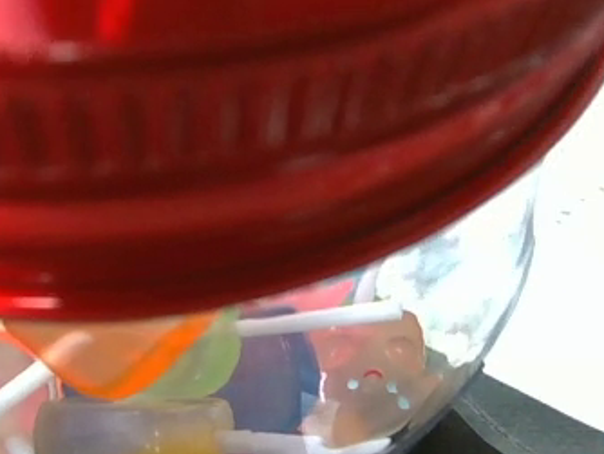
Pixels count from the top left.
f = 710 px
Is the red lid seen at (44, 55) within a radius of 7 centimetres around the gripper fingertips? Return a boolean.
false
